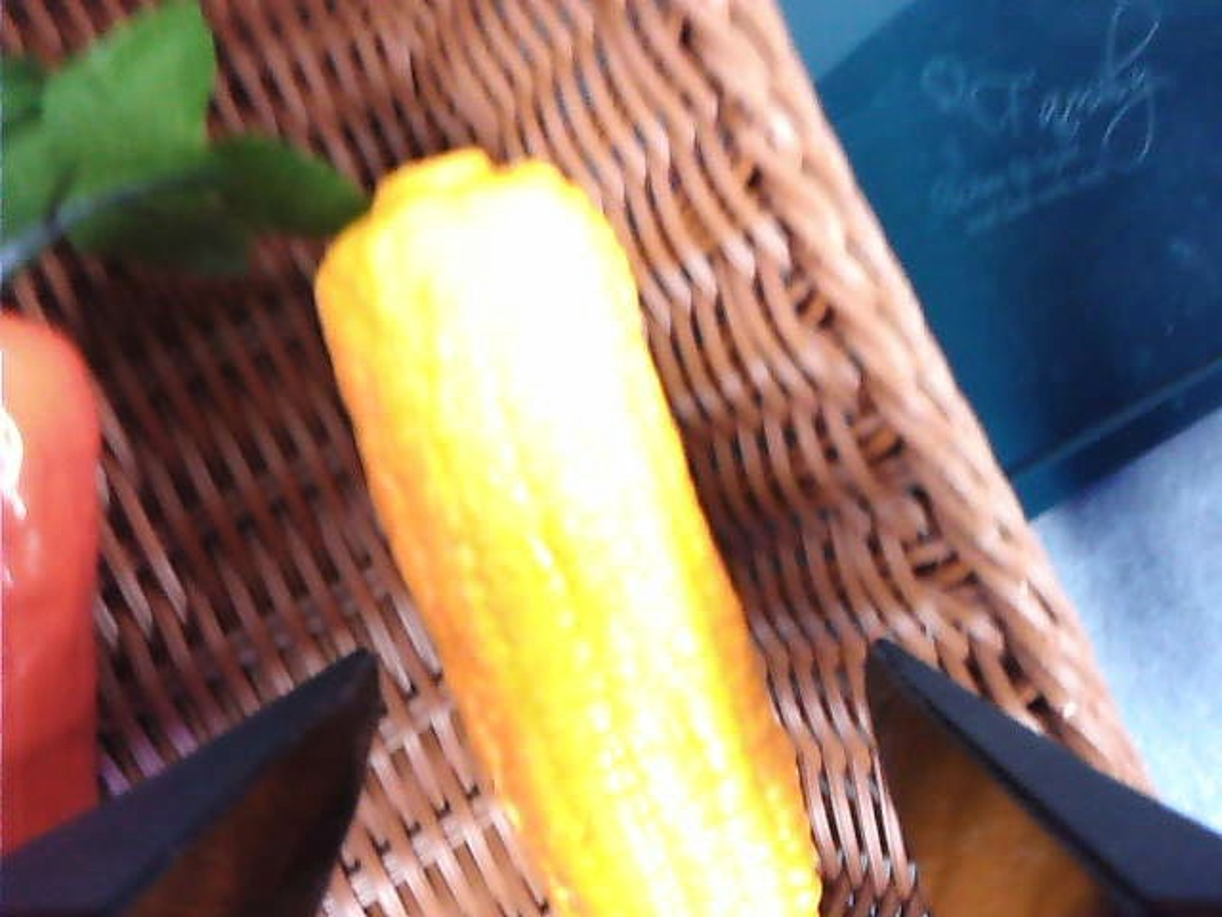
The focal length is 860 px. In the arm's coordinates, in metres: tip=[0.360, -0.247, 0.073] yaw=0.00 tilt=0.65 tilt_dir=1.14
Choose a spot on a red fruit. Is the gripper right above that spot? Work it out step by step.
Red fruit: at (41, 572)
Where the gripper would land: (632, 668)
Offset right in the picture ≈ -0.075 m
Offset up in the picture ≈ 0.013 m
Picture right, in the arm's axes = (cos(yaw), sin(yaw)) = (cos(0.00), sin(0.00)) = (1.000, 0.000)
Picture up, in the arm's axes = (-sin(yaw), cos(yaw)) = (0.000, 1.000)
Move = offset right × picture right + offset up × picture up = -0.075 × (1.000, 0.000) + 0.013 × (0.000, 1.000) = (-0.075, 0.013) m
Goal = tip + move = (0.360, -0.247) + (-0.075, 0.013) = (0.285, -0.234) m
Distance to move = √((-0.075)² + 0.013²) = 0.076 m
Lined up (within 0.02 m)? 0.076 ≥ 0.02, so no
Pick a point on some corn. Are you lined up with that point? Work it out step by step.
Corn: at (564, 572)
Where the gripper would land: (632, 668)
Offset right in the picture ≈ -0.011 m
Offset up in the picture ≈ 0.013 m
Picture right, in the arm's axes = (cos(yaw), sin(yaw)) = (cos(0.00), sin(0.00)) = (1.000, 0.000)
Picture up, in the arm's axes = (-sin(yaw), cos(yaw)) = (0.000, 1.000)
Move = offset right × picture right + offset up × picture up = -0.011 × (1.000, 0.000) + 0.013 × (0.000, 1.000) = (-0.011, 0.013) m
Goal = tip + move = (0.360, -0.247) + (-0.011, 0.013) = (0.349, -0.234) m
Distance to move = √((-0.011)² + 0.013²) = 0.017 m
Lined up (within 0.02 m)? 0.017 < 0.02, so yes
